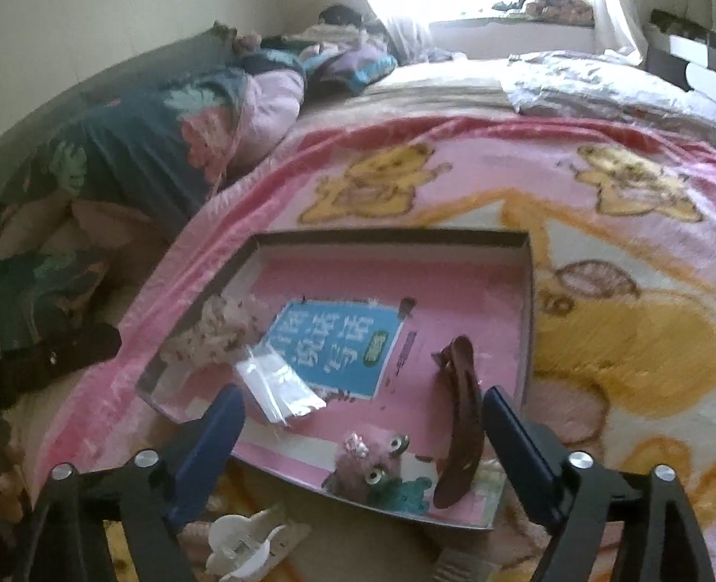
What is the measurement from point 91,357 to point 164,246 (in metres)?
0.549

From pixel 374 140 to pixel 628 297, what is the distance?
493 millimetres

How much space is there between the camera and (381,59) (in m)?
1.215

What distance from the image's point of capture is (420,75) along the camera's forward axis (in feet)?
3.547

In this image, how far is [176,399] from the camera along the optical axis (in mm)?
275

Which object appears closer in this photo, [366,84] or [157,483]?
[157,483]

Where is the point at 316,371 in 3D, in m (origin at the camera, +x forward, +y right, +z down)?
(0.255, -0.032, 0.063)

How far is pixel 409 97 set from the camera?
846 millimetres

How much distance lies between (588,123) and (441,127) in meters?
0.272

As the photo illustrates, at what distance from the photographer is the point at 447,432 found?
19.0 centimetres

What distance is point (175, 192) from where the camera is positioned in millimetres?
465

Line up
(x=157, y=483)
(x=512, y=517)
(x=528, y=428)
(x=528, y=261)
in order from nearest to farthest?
(x=157, y=483), (x=528, y=428), (x=512, y=517), (x=528, y=261)

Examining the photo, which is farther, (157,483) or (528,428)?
(528,428)

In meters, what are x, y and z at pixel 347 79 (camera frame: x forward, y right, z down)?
(1.023, -0.040, -0.753)

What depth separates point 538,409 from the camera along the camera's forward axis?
0.609ft

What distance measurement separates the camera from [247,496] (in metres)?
0.191

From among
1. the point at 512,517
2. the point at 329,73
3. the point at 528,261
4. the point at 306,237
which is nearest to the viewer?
the point at 512,517

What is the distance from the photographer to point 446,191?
1.297 feet

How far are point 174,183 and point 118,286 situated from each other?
24.6 centimetres

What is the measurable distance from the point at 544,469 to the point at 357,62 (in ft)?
4.553

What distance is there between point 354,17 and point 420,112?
80.90 inches

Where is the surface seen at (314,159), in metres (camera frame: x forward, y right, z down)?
(0.574, -0.079, -0.239)
